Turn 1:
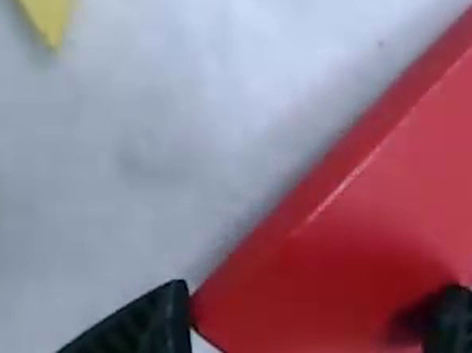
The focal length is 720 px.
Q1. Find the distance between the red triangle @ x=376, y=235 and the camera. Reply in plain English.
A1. The red triangle @ x=376, y=235 sits about 12 cm away.

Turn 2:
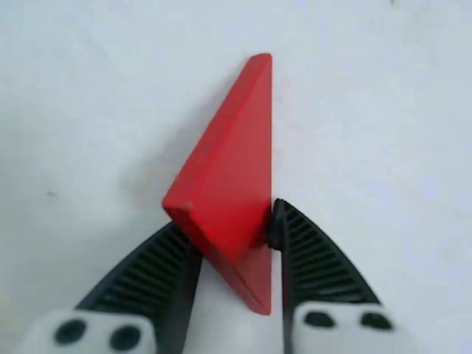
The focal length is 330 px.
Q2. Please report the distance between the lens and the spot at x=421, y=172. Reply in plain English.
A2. That's 13 cm.

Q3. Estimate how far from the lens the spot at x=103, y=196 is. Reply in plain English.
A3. About 12 cm from the camera.

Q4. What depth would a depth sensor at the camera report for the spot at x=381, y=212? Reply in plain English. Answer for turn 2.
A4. Close to 13 cm.

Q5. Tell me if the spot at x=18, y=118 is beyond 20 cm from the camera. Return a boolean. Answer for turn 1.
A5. false

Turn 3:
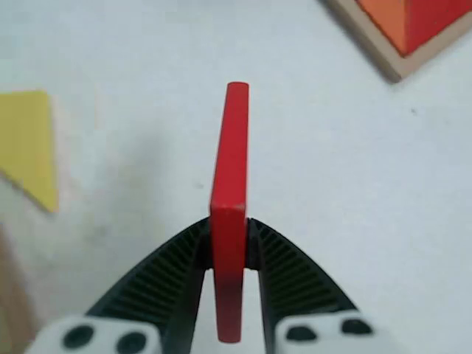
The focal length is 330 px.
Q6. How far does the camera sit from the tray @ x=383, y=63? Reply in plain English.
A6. Depth: 21 cm.

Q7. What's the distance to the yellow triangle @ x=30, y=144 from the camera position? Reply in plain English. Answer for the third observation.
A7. Estimated at 18 cm.

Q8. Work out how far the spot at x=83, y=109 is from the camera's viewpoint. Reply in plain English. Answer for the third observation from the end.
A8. 12 cm, roughly.

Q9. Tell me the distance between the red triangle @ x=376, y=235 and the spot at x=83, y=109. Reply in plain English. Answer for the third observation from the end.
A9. I'd say 5 cm.

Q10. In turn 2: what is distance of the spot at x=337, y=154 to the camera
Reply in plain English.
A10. About 13 cm.

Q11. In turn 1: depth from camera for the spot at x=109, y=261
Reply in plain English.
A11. Its depth is about 13 cm.

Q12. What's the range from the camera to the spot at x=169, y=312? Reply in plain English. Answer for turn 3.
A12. It's roughly 8 cm from the lens.

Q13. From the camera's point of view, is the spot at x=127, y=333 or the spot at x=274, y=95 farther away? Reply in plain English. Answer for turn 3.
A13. Looks like the spot at x=274, y=95.

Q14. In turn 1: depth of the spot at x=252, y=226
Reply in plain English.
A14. 13 cm from the camera.

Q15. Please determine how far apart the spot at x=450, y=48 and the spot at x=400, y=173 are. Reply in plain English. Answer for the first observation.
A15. About 2 cm.

